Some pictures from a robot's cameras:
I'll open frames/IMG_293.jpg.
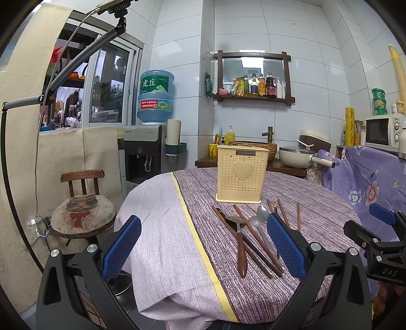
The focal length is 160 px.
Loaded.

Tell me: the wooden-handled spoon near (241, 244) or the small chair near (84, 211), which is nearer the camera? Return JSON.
{"estimate": "wooden-handled spoon"}
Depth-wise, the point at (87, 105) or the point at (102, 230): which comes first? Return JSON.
{"estimate": "point at (102, 230)"}
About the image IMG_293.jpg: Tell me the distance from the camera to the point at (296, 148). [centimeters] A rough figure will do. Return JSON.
{"estimate_cm": 99}
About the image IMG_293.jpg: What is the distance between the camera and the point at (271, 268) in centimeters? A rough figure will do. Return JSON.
{"estimate_cm": 19}
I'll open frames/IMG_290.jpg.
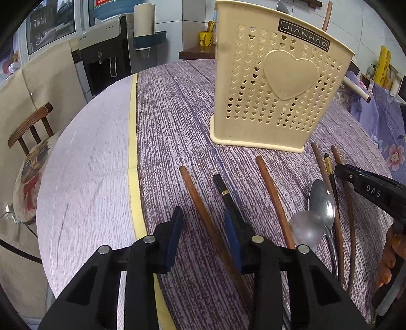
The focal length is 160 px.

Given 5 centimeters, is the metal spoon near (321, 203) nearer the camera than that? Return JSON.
{"estimate": false}
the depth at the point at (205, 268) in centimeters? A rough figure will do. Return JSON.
{"estimate_cm": 10}
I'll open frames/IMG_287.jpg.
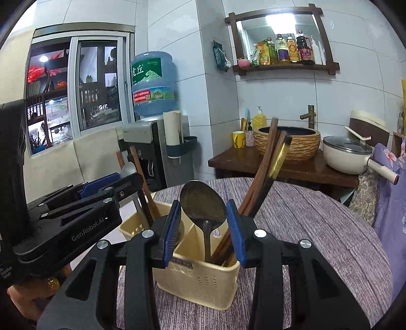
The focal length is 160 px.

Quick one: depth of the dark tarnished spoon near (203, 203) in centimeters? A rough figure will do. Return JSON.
{"estimate_cm": 12}
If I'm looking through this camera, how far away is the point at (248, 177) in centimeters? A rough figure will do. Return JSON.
{"estimate_cm": 77}
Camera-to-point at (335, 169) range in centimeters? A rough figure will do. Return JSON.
{"estimate_cm": 52}
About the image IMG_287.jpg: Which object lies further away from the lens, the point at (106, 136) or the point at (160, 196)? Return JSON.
{"estimate": "point at (106, 136)"}
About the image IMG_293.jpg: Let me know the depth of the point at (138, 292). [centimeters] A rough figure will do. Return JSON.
{"estimate_cm": 15}
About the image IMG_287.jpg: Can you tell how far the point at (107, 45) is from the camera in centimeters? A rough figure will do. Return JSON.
{"estimate_cm": 71}
